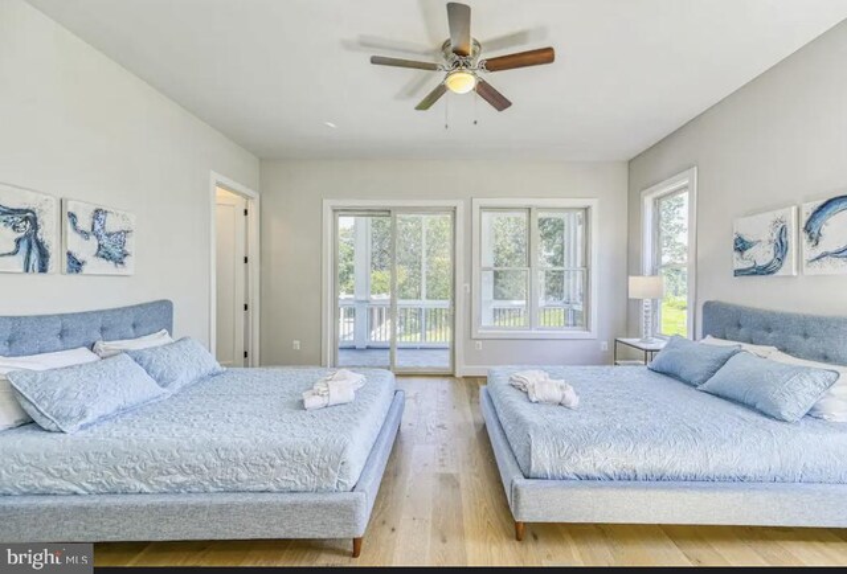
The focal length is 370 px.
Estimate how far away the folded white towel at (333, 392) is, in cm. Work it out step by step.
Edge pixels: (302, 394), (365, 382)
Physical span ~ 38.0 cm
Apparent span = sqrt((365 - 302)**2 + (394 - 382)**2) = 64 px
Depth = focal length * physical span / apparent span = 370 * 38.0 / 64 = 219.7 cm
